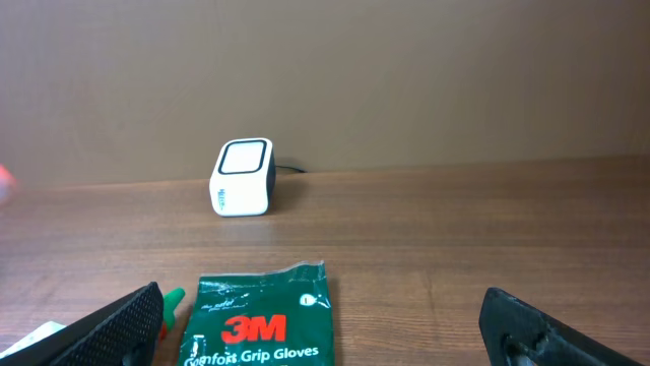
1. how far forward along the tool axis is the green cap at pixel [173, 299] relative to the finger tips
about 17.8 cm
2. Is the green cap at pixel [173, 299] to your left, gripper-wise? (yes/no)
yes
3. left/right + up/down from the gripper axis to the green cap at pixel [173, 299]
15.1 cm to the left and 17.4 cm down
